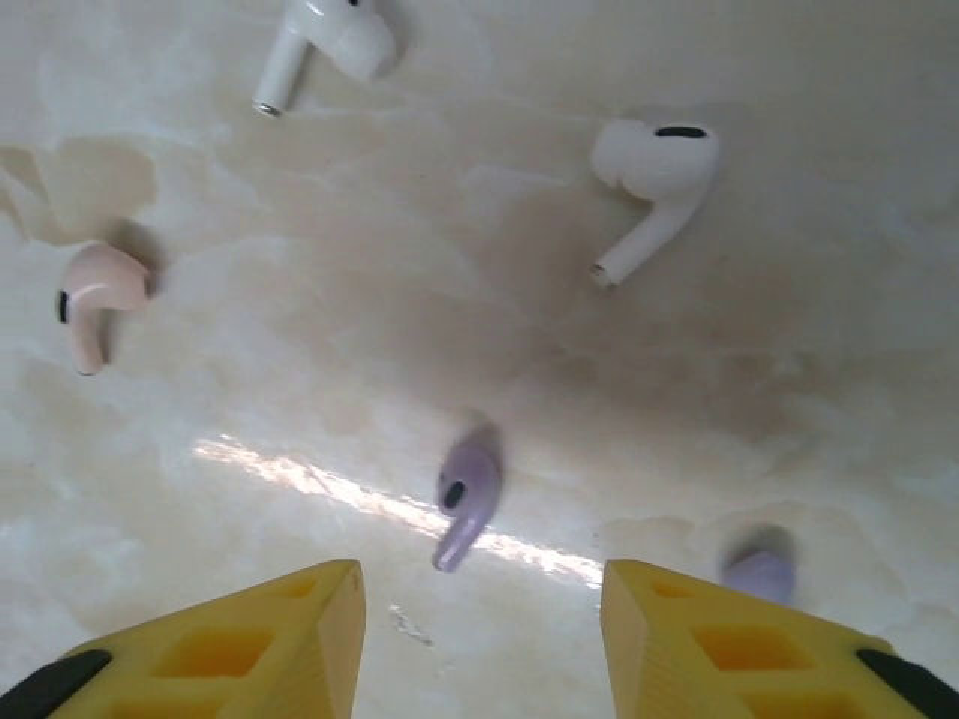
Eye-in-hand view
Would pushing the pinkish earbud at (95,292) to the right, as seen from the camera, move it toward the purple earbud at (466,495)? yes
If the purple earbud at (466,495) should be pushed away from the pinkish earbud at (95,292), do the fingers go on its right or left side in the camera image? left
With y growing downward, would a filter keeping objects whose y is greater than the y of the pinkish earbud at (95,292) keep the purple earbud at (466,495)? yes
